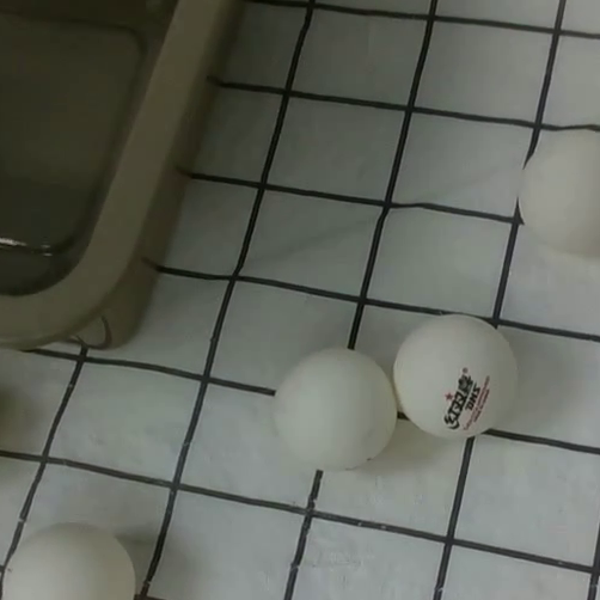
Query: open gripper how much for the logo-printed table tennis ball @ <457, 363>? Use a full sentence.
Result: From the image, the width of the logo-printed table tennis ball @ <457, 363> is estimated at 0.038 m.
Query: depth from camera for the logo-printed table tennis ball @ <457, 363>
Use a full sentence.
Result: The logo-printed table tennis ball @ <457, 363> lies at roughly 0.331 m from the camera.
